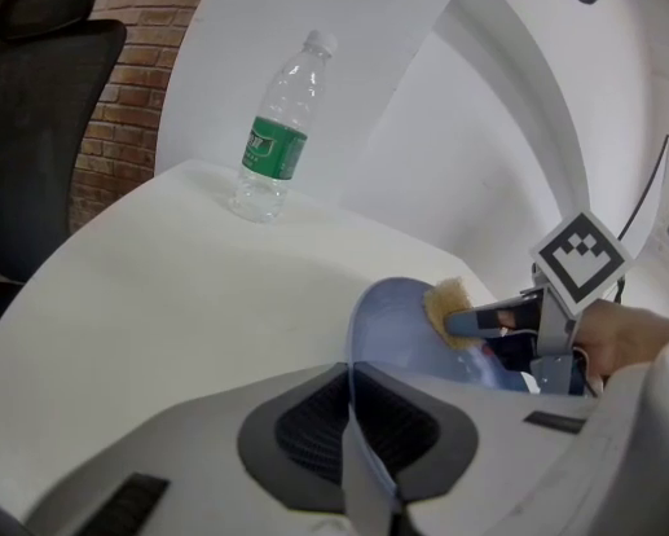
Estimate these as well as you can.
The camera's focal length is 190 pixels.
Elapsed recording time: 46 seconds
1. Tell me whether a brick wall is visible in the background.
Yes, a brick wall is visible.
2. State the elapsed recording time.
46 seconds
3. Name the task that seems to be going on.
Wiping a dish with a sponge
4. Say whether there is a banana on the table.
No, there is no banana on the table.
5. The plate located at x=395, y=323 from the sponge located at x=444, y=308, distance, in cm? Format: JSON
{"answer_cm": 6.8}
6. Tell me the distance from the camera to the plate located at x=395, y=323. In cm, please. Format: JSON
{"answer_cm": 18.0}
